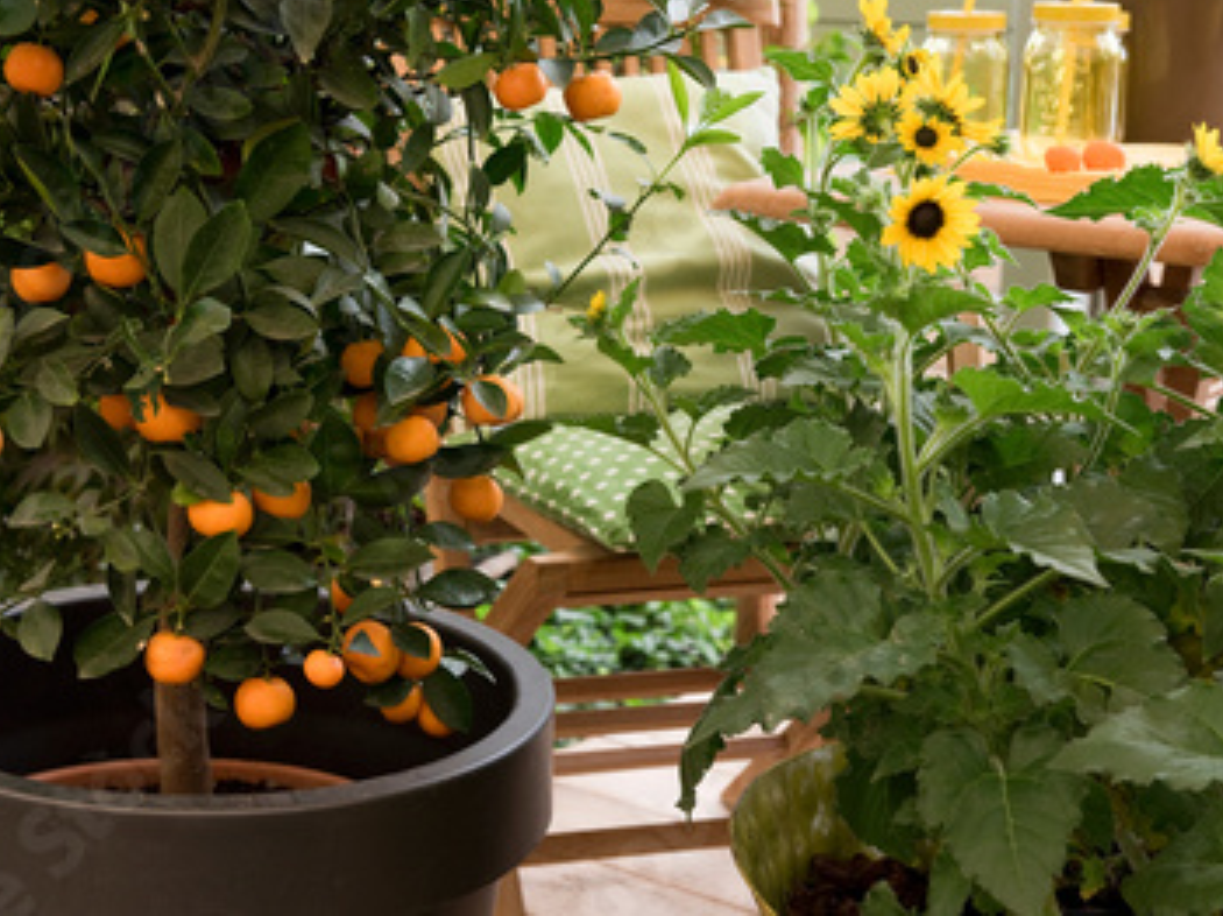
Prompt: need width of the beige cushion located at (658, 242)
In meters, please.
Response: approx. 0.43 metres

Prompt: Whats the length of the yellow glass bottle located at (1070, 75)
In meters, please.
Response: approx. 0.16 metres

